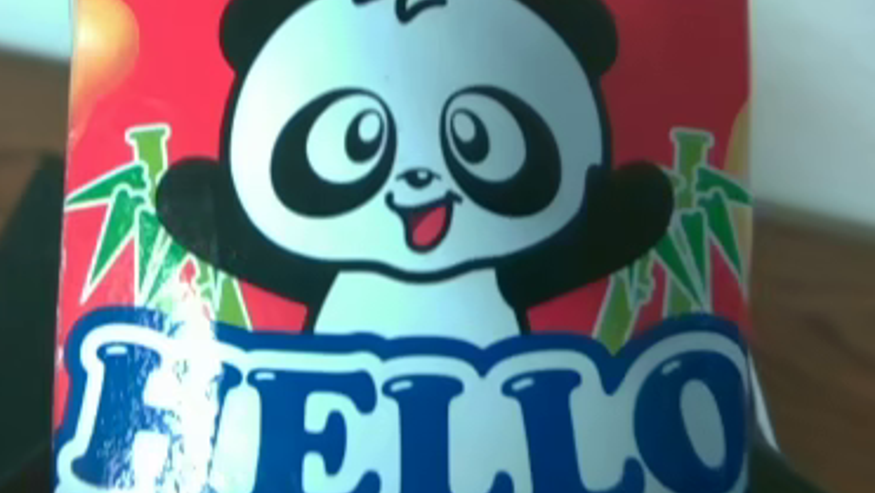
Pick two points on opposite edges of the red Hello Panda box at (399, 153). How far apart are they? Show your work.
True span ~ 6.0 cm
Edges: (69, 153), (746, 153)
Apparent span = 746 - 69 = 677 px
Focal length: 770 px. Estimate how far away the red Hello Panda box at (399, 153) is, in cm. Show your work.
Distance from the camera = focal length * true span / apparent span = 770 * 6.0 / 677 = 6.8 cm
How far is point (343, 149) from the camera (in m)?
0.068
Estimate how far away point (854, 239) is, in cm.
54.6
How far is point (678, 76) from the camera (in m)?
0.069
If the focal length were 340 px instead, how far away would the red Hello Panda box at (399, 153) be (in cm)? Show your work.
Distance from the camera = focal length * true span / apparent span = 340 * 6.0 / 677 = 3.0 cm
